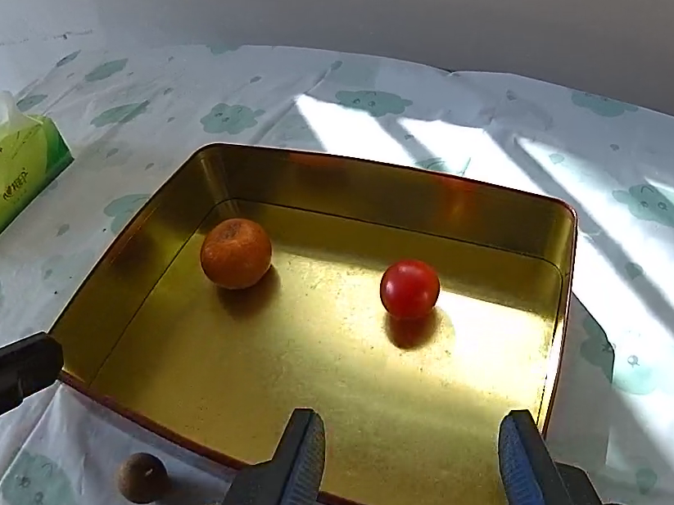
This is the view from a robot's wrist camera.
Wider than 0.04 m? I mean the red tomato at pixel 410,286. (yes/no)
No.
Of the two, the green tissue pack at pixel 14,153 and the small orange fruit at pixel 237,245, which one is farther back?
The green tissue pack.
